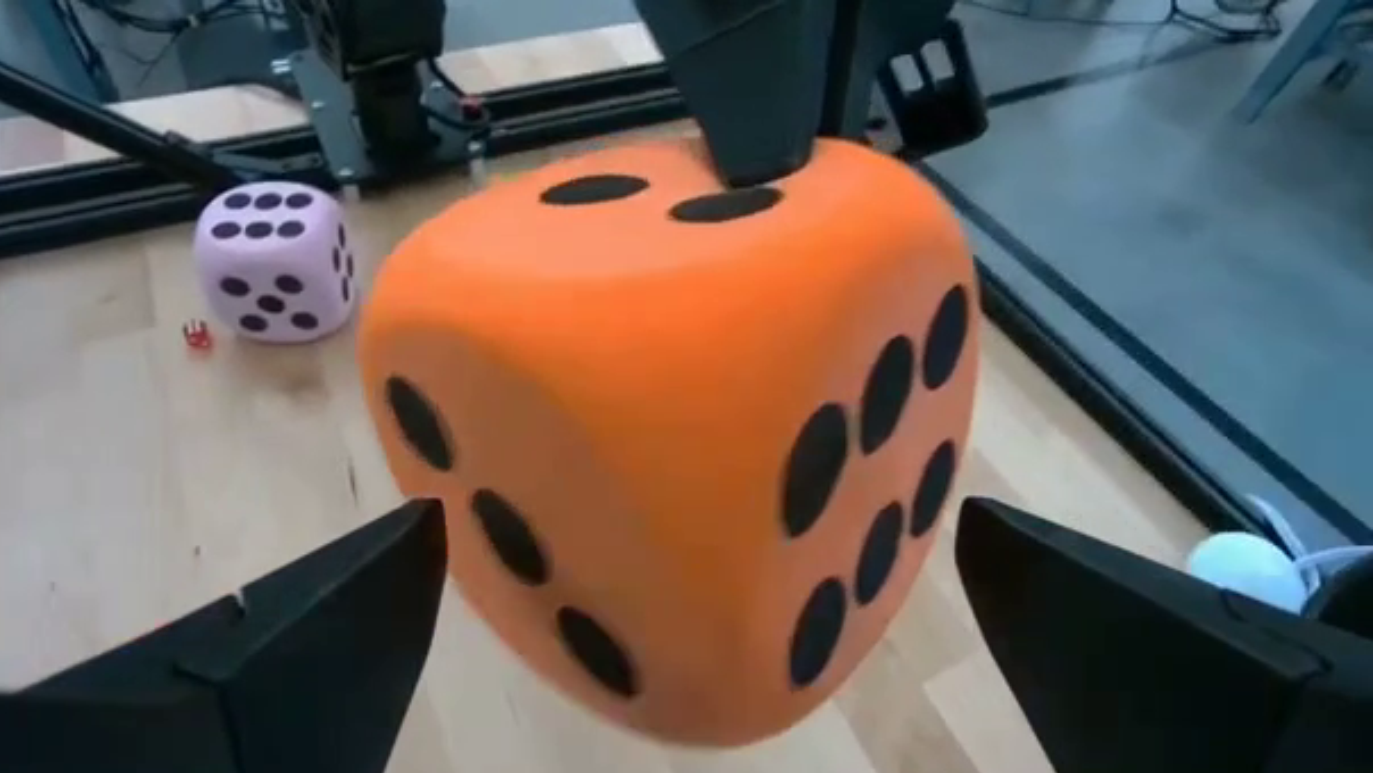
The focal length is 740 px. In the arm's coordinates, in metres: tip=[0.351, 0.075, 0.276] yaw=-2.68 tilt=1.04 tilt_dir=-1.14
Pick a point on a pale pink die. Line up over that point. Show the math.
Pale pink die: at (273, 253)
Going straight down, the gripper lands at: (714, 531)
Gap right in the picture ≈ -0.227 m
Gap up in the picture ≈ 0.298 m
Picture right, in the arm's axes = (cos(yaw), sin(yaw)) = (cos(-2.68), sin(-2.68)) = (-0.895, -0.445)
Picture up, in the arm's axes = (-sin(yaw), cos(yaw)) = (0.445, -0.895)
Move = gap right × picture right + gap up × picture up = -0.227 × (-0.895, -0.445) + 0.298 × (0.445, -0.895) = (0.336, -0.166) m
Goal = tip + move = (0.351, 0.075) + (0.336, -0.166) = (0.687, -0.091) m
Distance to move = √(0.336² + (-0.166)²) = 0.375 m
Lined up before moving (within 0.02 m)? 0.375 ≥ 0.02, so no
